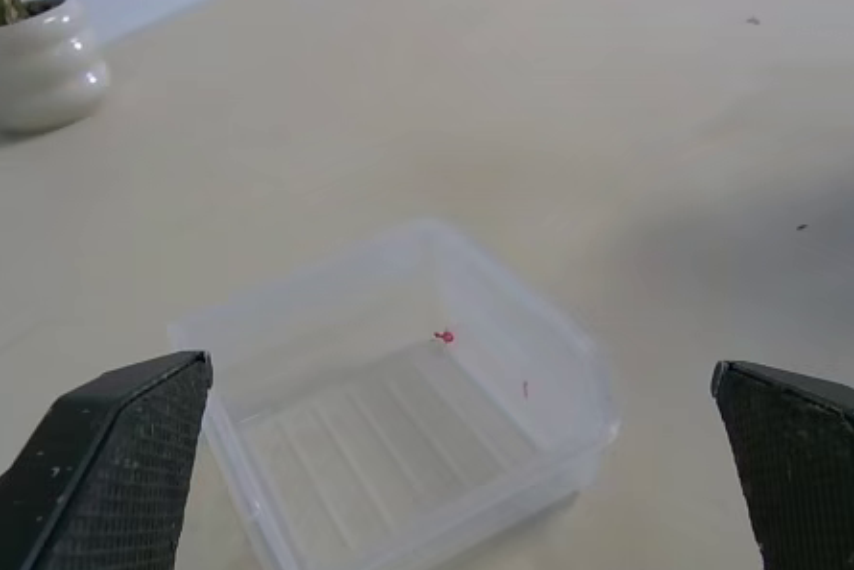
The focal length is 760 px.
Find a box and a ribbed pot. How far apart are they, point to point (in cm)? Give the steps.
Box: pixel (413, 428), depth: about 25.3 cm
Ribbed pot: pixel (35, 62), depth: about 56.0 cm
Offset in the image plane: about 36.6 cm
Depth offset = 56.0 - 25.3 = 30.7 cm
Total distance = sqrt(offset in the image plane^2 + depth offset^2) = sqrt(36.6^2 + 30.7^2) = 47.8 cm
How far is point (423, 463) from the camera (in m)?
0.239
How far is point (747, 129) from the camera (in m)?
0.380
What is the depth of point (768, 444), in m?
0.089
